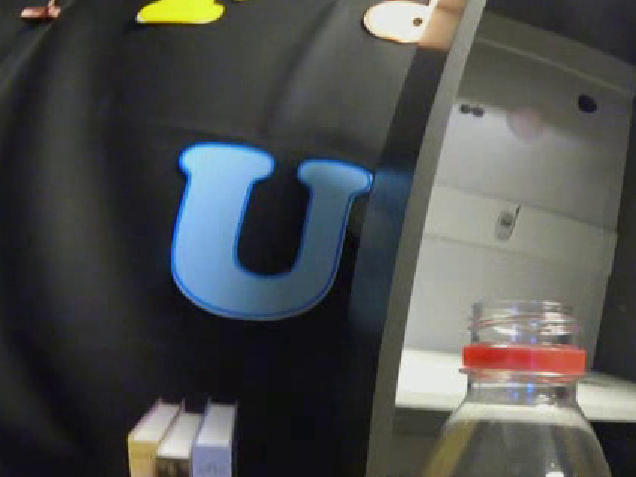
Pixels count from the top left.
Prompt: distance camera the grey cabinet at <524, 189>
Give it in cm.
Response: 64.1

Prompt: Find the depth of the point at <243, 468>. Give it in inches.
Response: 28.0

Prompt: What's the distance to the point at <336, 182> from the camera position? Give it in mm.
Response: 796

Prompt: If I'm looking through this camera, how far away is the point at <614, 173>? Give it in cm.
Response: 65.3

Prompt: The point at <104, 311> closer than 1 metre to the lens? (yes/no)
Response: yes

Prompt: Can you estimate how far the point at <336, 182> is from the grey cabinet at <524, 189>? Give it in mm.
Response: 301

